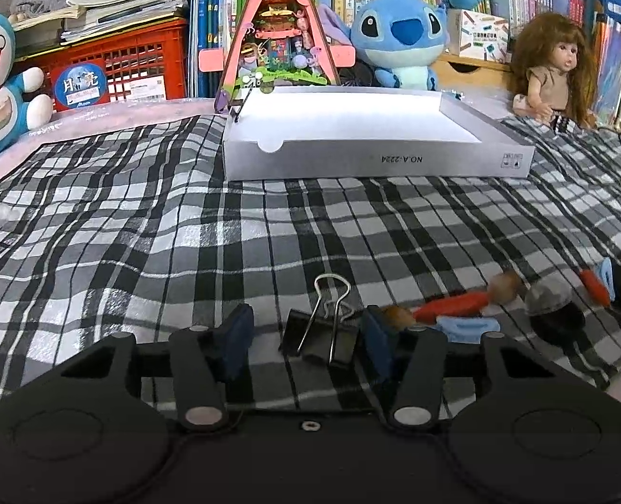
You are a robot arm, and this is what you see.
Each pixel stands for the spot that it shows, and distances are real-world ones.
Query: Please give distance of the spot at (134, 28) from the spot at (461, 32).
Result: 0.570 metres
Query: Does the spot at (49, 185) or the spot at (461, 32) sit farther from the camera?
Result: the spot at (461, 32)
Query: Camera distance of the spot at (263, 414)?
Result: 0.064 metres
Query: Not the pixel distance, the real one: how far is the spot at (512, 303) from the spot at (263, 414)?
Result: 0.170 metres
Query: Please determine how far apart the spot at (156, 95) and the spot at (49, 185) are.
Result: 0.302 metres
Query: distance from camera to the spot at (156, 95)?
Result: 0.500 metres
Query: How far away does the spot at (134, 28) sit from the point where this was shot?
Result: 0.412 metres
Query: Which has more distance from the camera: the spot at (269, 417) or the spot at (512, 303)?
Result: the spot at (512, 303)
